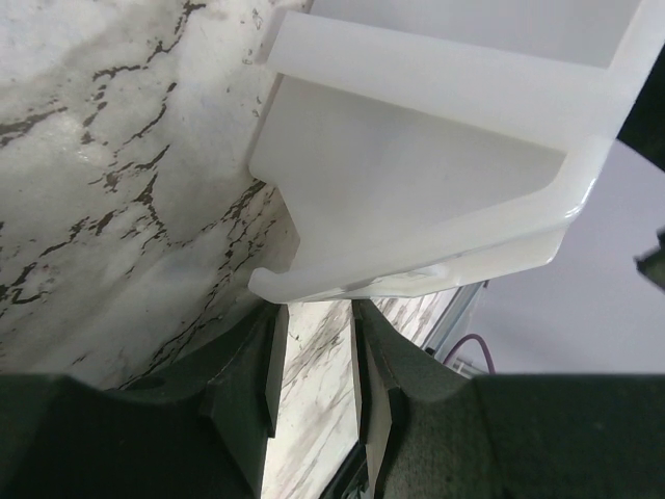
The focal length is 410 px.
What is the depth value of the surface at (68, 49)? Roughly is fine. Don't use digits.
Seven centimetres
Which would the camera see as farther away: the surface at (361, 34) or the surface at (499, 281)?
The surface at (499, 281)
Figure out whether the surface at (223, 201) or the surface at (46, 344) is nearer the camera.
The surface at (46, 344)
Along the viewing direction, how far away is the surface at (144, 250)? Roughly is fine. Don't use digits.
Nine centimetres
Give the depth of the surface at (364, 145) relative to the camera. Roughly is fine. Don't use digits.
Ten centimetres
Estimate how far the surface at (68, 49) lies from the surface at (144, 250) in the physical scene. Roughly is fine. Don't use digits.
Four centimetres
